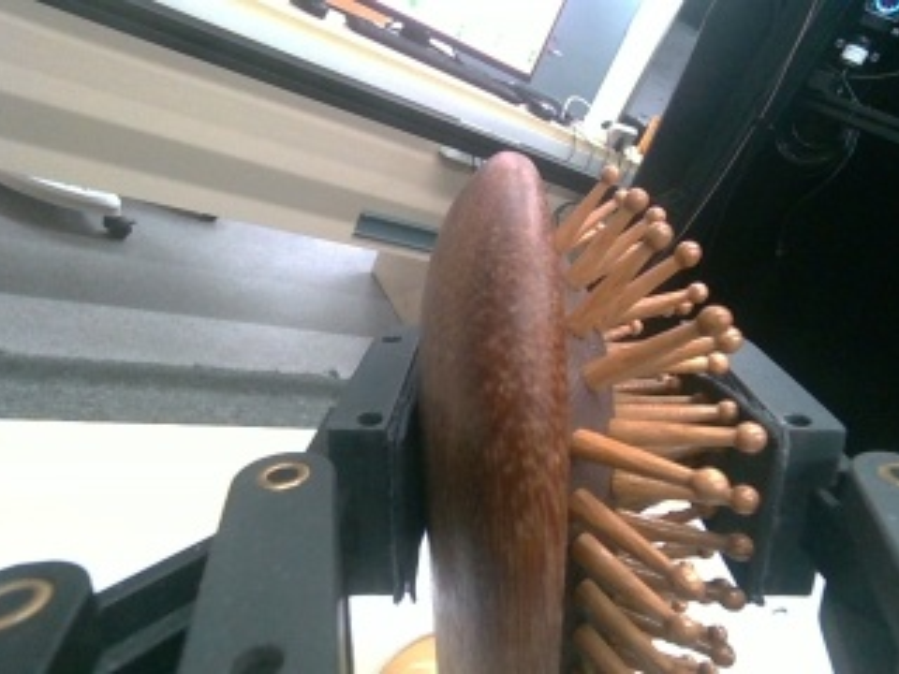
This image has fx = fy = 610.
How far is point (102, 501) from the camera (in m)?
0.278
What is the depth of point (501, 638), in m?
0.071
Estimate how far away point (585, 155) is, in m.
1.470
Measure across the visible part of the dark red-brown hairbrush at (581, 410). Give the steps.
Real size ≈ 4.6 cm
Edge pixels: (422, 413), (737, 409)
Size in pixels = √((737 - 422)² + (413 - 409)²) = 315 px
